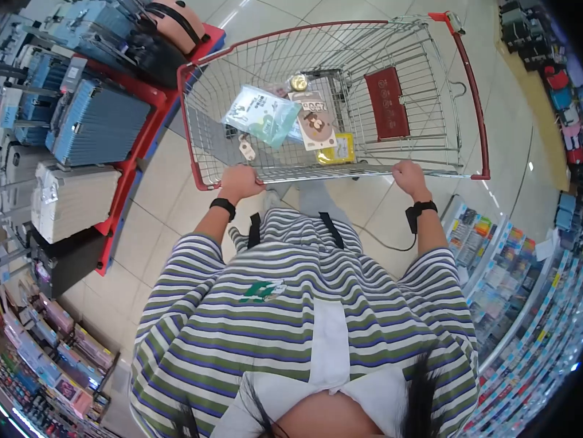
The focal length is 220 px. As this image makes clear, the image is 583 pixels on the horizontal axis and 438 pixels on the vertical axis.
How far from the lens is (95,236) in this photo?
1.203 m

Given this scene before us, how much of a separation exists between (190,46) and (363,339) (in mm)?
1429

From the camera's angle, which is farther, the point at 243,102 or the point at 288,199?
the point at 288,199

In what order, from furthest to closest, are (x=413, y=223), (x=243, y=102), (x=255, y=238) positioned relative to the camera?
(x=243, y=102), (x=255, y=238), (x=413, y=223)

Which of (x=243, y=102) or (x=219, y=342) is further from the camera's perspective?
(x=243, y=102)

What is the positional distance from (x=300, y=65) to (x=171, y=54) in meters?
0.710

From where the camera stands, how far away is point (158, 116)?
3.385 ft

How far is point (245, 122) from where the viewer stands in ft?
2.617

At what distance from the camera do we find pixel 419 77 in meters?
0.539

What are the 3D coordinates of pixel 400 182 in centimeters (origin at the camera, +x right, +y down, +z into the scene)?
(28.8, -9.3, 53.4)

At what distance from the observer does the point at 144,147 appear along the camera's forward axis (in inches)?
43.44

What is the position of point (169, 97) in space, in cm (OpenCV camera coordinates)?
(-69.3, -70.5, 101.3)

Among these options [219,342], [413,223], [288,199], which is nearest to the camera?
[219,342]

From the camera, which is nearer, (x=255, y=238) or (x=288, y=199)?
(x=255, y=238)

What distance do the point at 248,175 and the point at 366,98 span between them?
1.978 ft

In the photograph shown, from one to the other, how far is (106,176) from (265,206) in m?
0.986

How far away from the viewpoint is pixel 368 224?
1535mm

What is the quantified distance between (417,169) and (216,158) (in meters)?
0.749

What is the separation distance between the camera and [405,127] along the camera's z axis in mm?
674

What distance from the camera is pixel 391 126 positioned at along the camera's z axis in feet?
2.377

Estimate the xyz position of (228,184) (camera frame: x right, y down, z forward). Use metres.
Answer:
(-0.155, -0.085, 0.531)

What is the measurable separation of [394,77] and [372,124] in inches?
9.07

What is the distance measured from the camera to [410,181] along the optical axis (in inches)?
20.54
